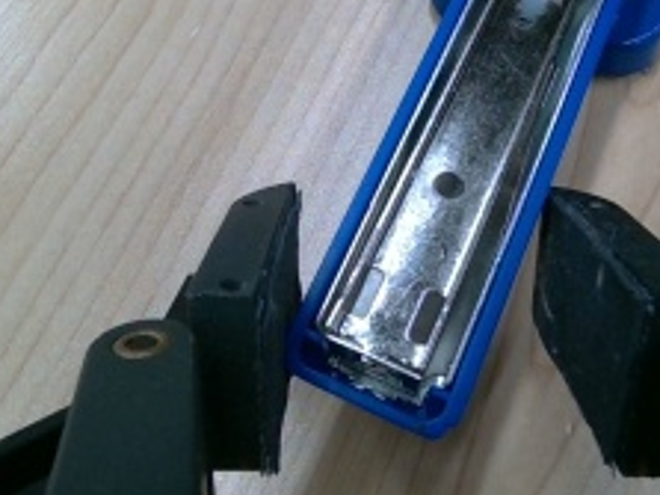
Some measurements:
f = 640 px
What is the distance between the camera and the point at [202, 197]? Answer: The depth is 13.2 centimetres.
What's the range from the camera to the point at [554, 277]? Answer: Estimated at 9.1 centimetres.
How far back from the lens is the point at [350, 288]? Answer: Approximately 9.7 centimetres.
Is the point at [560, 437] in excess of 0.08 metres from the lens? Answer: yes
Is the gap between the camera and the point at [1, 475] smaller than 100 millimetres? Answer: yes
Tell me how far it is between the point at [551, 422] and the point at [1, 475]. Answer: Around 8.5 centimetres.
